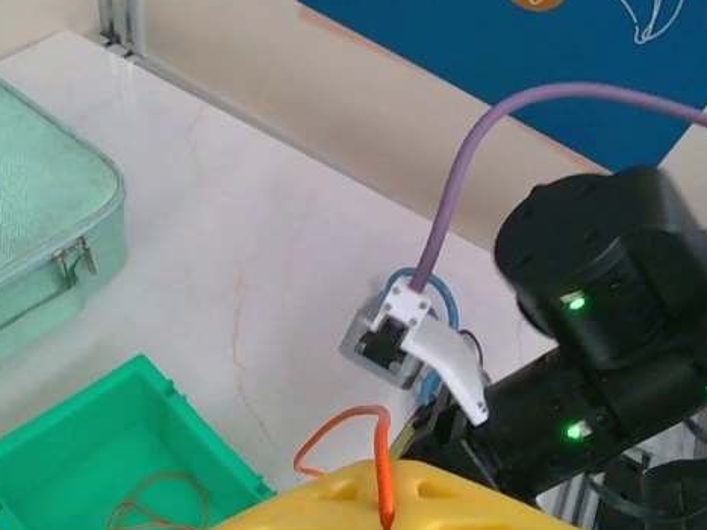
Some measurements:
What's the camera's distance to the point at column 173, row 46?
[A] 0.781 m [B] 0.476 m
A
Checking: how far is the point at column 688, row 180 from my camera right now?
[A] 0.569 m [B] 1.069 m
A
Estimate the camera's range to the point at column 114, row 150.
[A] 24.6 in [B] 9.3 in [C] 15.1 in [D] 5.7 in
A
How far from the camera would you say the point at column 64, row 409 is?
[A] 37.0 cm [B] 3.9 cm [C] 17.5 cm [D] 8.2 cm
A
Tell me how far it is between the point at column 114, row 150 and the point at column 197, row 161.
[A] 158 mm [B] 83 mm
B
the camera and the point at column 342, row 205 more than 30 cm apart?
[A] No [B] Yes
B
